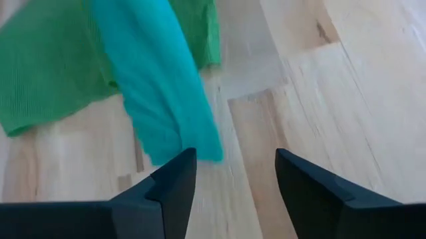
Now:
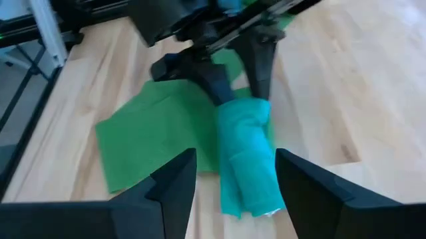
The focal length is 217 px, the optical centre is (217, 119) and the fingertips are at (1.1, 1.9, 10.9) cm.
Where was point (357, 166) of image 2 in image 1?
[335, 51]
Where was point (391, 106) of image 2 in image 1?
out of view
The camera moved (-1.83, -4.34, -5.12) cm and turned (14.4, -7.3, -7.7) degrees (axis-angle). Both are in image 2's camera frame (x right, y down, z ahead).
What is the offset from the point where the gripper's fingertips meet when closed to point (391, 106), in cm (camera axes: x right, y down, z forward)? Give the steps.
Same point in image 1: out of view, so can't triangulate
Depth by eye: about 21.4 cm
Right of the camera: about 17.4 cm
Down from the camera: about -1.3 cm
From the fingertips = (right, down, depth) - fingertips = (17.4, -1.3, 21.4) - (1.1, 1.9, 10.9) = (16.3, -3.2, 10.5) cm
Between the fingers? no
